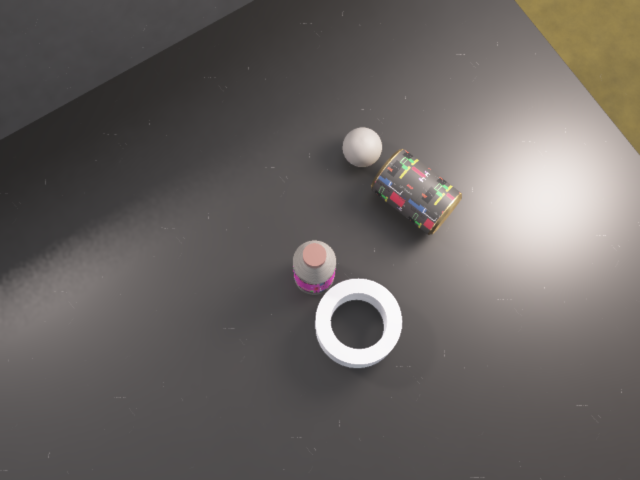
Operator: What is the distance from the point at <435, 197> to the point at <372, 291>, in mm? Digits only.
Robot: 153
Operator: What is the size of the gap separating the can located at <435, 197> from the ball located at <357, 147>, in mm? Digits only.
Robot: 19
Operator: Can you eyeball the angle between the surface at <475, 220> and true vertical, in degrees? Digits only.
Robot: 90
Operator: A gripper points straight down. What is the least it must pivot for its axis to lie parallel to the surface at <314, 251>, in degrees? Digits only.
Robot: 90
